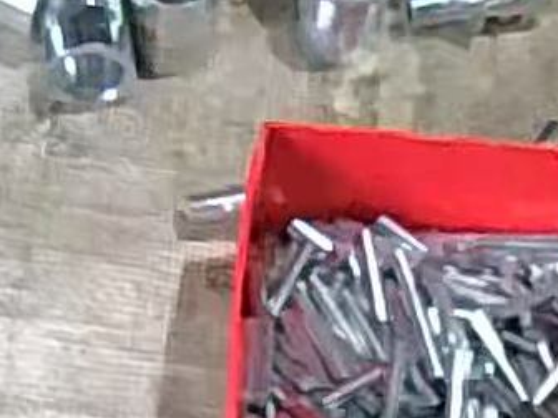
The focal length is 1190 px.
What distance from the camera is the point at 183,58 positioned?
414mm

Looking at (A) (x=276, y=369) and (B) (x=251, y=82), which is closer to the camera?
(A) (x=276, y=369)

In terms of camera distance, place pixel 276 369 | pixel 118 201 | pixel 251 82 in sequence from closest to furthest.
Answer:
pixel 276 369 < pixel 118 201 < pixel 251 82

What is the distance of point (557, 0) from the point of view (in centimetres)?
45.0

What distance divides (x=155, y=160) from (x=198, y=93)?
0.108 feet

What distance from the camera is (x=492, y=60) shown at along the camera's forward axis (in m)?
0.43

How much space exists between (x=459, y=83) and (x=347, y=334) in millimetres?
127

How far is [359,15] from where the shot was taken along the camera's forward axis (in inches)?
16.23

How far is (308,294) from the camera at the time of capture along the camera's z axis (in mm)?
331

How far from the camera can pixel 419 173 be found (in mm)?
325

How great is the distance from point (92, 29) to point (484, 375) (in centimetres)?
16.7

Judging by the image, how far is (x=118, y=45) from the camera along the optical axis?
1.274 ft

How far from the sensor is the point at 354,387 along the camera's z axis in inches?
12.33

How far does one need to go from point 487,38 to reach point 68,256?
173 millimetres

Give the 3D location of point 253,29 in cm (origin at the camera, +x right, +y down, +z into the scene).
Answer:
(-0.9, -6.3, 42.3)

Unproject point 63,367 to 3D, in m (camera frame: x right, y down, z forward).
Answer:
(-0.061, 0.045, 0.335)

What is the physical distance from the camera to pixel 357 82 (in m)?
0.41

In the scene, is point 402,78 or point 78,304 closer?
point 78,304

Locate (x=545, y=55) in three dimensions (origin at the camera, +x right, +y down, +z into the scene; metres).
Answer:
(0.093, -0.053, 0.431)

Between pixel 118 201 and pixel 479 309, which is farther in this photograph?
pixel 118 201

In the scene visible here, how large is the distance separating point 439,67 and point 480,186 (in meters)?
0.11

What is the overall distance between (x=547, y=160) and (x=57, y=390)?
0.483 feet

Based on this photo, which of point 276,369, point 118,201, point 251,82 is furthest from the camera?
point 251,82
